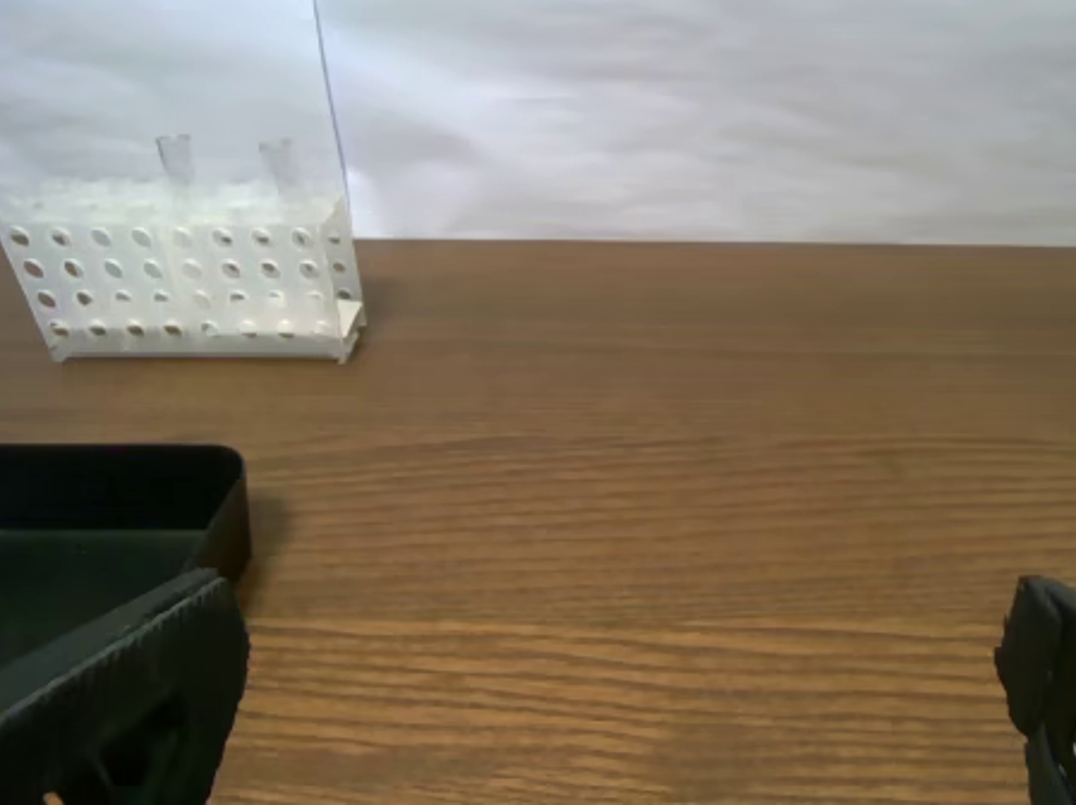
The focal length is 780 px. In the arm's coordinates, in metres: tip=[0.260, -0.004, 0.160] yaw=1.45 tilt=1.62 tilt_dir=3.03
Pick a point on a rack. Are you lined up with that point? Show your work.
Rack: at (180, 281)
Where the gripper would land if lowered straight down: below the picture
Offset right in the picture ~ -0.272 m
Offset up in the picture ~ 0.319 m
Picture right, in the arm's axes = (cos(yaw), sin(yaw)) = (cos(1.45), sin(1.45)) = (0.121, 0.993)
Picture up, in the arm's axes = (-sin(yaw), cos(yaw)) = (-0.993, 0.121)
Move = offset right * picture right + offset up * picture up = -0.272 * (0.121, 0.993) + 0.319 * (-0.993, 0.121) = (-0.350, -0.231) m
Target = tip + move = (0.260, -0.004) + (-0.350, -0.231) = (-0.090, -0.235) m
Length of the move = sqrt((-0.350)**2 + (-0.231)**2) = 0.419 m
Lined up (within 0.02 m)? 0.419 >= 0.02, so no
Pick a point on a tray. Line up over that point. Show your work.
Tray: at (99, 492)
Where the gripper would land if lowered straight down: below the picture
Offset right in the picture ~ -0.236 m
Offset up in the picture ~ 0.174 m
Picture right, in the arm's axes = (cos(yaw), sin(yaw)) = (cos(1.45), sin(1.45)) = (0.121, 0.993)
Picture up, in the arm's axes = (-sin(yaw), cos(yaw)) = (-0.993, 0.121)
Move = offset right * picture right + offset up * picture up = -0.236 * (0.121, 0.993) + 0.174 * (-0.993, 0.121) = (-0.201, -0.213) m
Target = tip + move = (0.260, -0.004) + (-0.201, -0.213) = (0.059, -0.217) m
Length of the move = sqrt((-0.201)**2 + (-0.213)**2) = 0.293 m
Lined up before the move (within 0.02 m)? 0.293 >= 0.02, so no
